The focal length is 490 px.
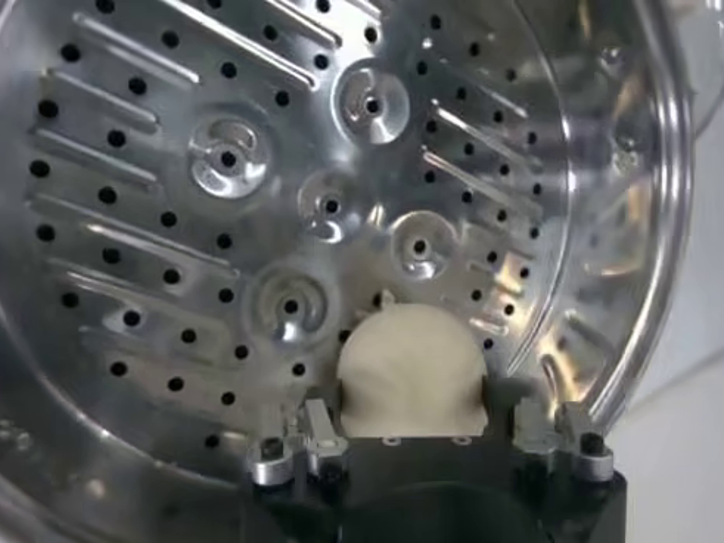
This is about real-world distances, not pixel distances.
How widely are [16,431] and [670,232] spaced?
0.922 ft

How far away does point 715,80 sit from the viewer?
48.1 cm

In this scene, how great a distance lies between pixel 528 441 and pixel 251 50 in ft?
0.632

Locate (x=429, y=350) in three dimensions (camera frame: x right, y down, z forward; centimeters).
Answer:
(3.3, 3.8, 23.5)

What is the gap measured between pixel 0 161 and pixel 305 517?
0.173m

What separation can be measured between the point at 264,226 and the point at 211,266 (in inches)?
1.18

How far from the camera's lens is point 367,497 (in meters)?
0.136

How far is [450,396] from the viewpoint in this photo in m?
0.231

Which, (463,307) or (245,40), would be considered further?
(463,307)

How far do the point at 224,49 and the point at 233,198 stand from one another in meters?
0.063

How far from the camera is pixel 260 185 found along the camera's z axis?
0.740 ft

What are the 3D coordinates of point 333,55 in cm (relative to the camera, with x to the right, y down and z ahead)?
(-1.3, -10.0, 22.7)

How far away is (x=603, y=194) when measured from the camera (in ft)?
0.827

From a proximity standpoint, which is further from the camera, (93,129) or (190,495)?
(190,495)

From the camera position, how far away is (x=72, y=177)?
201 millimetres

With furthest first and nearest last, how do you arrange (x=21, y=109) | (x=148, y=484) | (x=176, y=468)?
(x=176, y=468) → (x=148, y=484) → (x=21, y=109)

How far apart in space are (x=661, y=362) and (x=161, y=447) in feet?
1.695

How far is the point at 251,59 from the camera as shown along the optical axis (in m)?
0.215

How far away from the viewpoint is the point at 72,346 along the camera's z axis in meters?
0.212

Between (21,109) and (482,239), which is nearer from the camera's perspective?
(21,109)

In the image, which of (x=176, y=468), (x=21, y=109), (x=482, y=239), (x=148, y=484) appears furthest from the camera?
(x=482, y=239)

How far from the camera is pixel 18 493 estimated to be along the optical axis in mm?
152

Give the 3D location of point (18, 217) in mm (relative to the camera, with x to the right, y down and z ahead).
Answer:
(-134, -21, 197)
